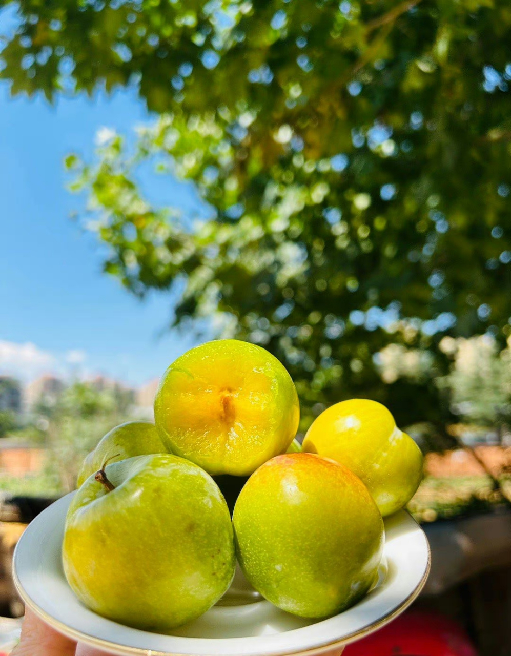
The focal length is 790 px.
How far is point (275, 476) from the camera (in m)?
0.256
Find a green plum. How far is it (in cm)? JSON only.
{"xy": [149, 541], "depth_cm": 23.5}
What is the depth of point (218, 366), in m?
0.285
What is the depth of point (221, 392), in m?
0.283
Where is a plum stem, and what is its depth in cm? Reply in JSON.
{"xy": [103, 476], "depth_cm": 25.2}
